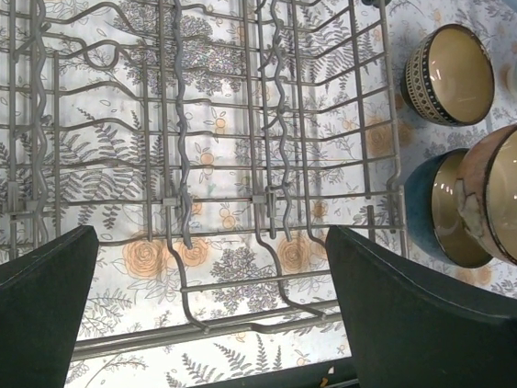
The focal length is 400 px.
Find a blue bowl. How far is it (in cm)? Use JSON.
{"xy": [440, 237], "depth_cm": 38.1}
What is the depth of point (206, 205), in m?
0.353
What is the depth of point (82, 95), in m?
0.316
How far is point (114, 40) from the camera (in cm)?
32.3
